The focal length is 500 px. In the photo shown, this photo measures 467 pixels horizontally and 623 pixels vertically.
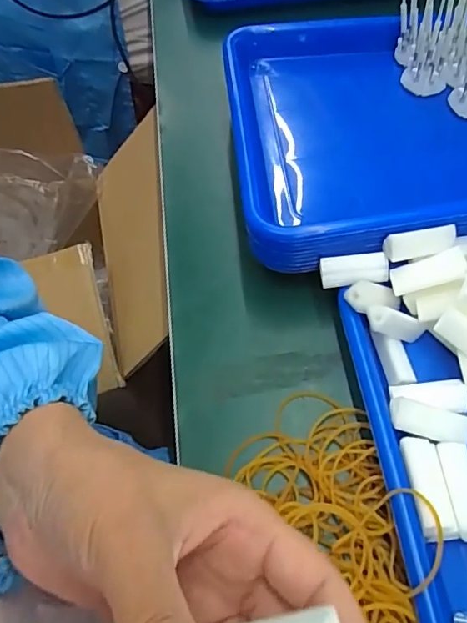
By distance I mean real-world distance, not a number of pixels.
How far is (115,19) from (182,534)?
37.54 inches

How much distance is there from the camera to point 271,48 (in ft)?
1.44

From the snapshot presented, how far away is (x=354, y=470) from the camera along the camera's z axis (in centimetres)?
29.9

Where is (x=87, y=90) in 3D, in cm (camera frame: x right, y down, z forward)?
(-29.7, -46.4, 104.8)

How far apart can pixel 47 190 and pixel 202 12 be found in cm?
31.2

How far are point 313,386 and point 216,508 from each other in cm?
14.4

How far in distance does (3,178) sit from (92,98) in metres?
0.47

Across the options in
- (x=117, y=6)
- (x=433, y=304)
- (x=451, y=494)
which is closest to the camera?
(x=451, y=494)

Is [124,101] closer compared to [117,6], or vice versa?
[117,6]

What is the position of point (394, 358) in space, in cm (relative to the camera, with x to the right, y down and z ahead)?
(10.4, 2.9, 31.9)

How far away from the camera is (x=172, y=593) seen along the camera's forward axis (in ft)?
0.56

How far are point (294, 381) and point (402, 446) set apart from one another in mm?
82

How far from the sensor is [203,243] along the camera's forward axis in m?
0.39

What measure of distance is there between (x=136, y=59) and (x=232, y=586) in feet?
3.24

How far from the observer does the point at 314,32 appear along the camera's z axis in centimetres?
43.3

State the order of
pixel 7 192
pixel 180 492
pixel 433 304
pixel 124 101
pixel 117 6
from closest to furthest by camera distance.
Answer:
pixel 180 492 < pixel 433 304 < pixel 7 192 < pixel 117 6 < pixel 124 101

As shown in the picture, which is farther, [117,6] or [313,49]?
[117,6]

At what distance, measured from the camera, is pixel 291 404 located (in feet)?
1.09

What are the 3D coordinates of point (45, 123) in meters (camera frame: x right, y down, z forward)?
(-0.235, -0.242, 0.655)

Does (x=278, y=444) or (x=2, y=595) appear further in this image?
(x=278, y=444)

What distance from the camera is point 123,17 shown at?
0.90 m

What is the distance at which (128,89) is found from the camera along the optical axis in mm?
1028

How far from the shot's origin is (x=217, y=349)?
34.9 cm
